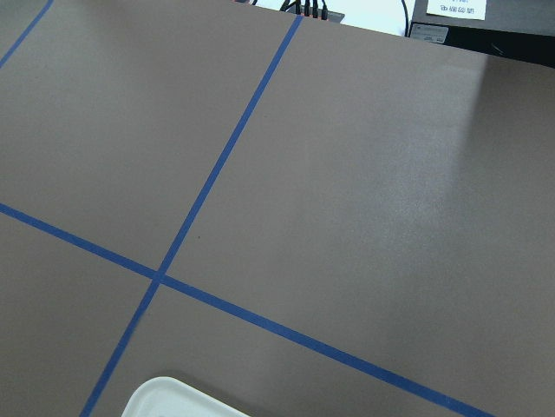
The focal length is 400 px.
- Checking: how far is the surface at (244, 205) from my camera right now?
1) 38.8 inches
2) 8.3 inches
3) 18.0 inches
4) 3.9 inches
- 3) 18.0 inches
- Identify the one closer to the camera: the surface at (143, 81) or the surface at (62, 229).
1) the surface at (62, 229)
2) the surface at (143, 81)
- 1) the surface at (62, 229)
- Do you think the surface at (421, 242) or the surface at (458, 63) is closer to the camera?
1) the surface at (458, 63)
2) the surface at (421, 242)
- 2) the surface at (421, 242)
- Tell me the distance from the viewpoint to the surface at (403, 252).
1) 16.3 inches
2) 24.4 inches
- 1) 16.3 inches
- From the surface at (458, 63), how far is the surface at (244, 205)?
1) 56.5 inches
2) 20.7 inches
3) 12.5 inches
4) 34.2 inches
- 3) 12.5 inches
- Work out how far the surface at (133, 264) is from the camera's viewpoint.
1) 125.5 inches
2) 33.8 inches
3) 17.6 inches
4) 65.1 inches
- 3) 17.6 inches
- What is the true 3D distance from the surface at (421, 242) to the surface at (62, 229)?
1) 27.9 inches
2) 48.2 inches
3) 83.3 inches
4) 16.2 inches
- 4) 16.2 inches
